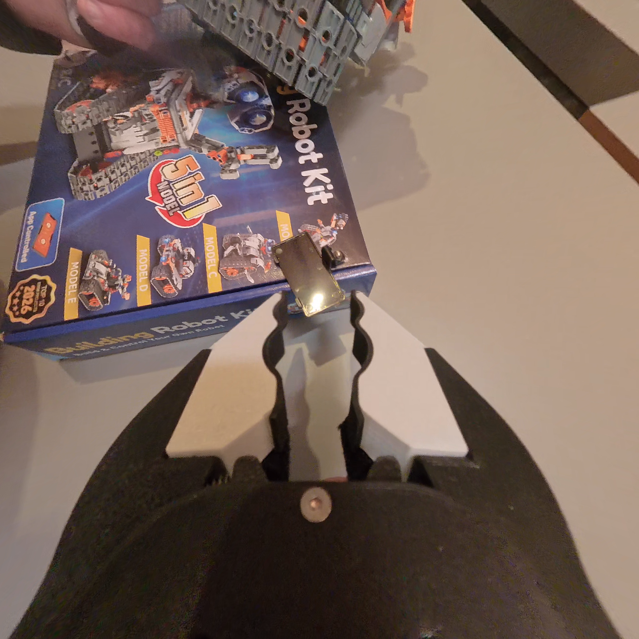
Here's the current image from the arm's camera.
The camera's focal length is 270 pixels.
**Depth to the pale bench seen at x=484, y=242, please. [cm] Leave out the unit.**
22.4

**Depth to the small dark plate seen at x=308, y=276, please. [cm] Leave out the unit.**
15.7

**Depth to the surface at x=166, y=394, please. [cm] Leave out the unit.**
7.5

